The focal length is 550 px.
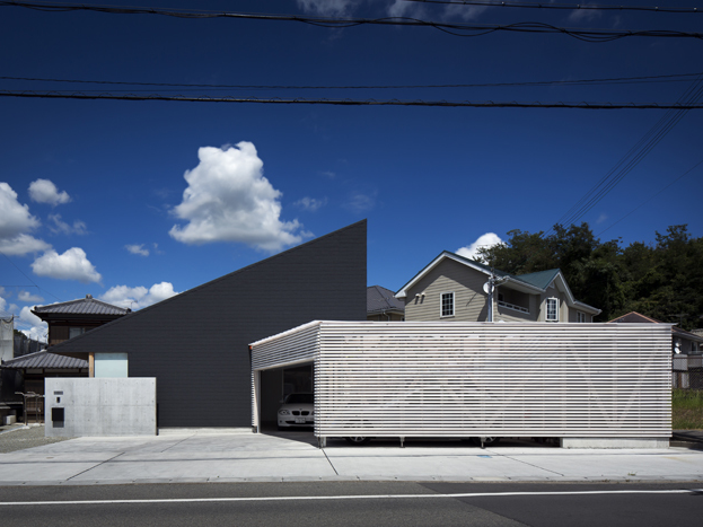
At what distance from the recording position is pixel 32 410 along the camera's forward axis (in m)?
25.5

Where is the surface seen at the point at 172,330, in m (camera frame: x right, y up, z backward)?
(-6.50, -2.42, -19.94)

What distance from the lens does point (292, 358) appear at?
16.1m

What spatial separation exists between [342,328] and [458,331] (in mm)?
3065

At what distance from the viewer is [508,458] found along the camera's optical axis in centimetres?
1249

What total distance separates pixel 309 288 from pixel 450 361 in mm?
7394

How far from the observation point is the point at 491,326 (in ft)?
48.0

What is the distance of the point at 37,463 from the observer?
12.3 m

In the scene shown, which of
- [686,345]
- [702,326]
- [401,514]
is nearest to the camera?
[401,514]

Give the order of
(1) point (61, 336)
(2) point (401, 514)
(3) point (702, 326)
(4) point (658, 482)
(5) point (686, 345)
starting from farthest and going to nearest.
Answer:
(3) point (702, 326) → (5) point (686, 345) → (1) point (61, 336) → (4) point (658, 482) → (2) point (401, 514)

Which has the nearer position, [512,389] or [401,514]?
[401,514]

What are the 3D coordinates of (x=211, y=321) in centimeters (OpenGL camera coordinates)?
(-511, -211, -2011)

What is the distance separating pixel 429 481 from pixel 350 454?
359cm

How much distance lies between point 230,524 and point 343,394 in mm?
7493

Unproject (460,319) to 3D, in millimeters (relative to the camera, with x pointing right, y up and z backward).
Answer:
(5886, -3048, -29774)

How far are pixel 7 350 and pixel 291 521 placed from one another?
39.6 meters

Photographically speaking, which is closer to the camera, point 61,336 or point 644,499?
point 644,499

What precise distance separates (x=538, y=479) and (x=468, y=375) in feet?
14.9

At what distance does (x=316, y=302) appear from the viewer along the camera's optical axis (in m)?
20.3

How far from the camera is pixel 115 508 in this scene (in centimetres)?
776

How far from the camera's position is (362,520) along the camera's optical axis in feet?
22.8

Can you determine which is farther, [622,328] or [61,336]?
[61,336]

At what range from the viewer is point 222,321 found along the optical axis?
66.1 feet
